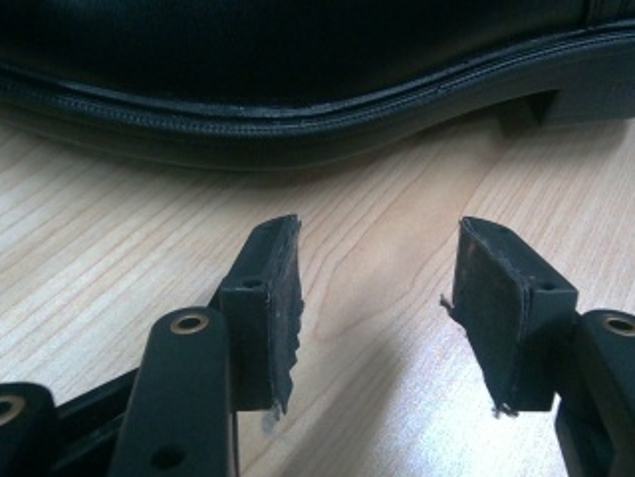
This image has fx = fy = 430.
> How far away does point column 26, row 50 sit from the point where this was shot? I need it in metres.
0.121 metres
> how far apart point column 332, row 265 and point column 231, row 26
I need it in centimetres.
7.4 centimetres
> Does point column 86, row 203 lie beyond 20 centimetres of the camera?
nope
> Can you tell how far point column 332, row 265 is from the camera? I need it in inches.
5.3 inches
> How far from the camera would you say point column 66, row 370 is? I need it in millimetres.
112 millimetres
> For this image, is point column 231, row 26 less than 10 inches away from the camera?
yep
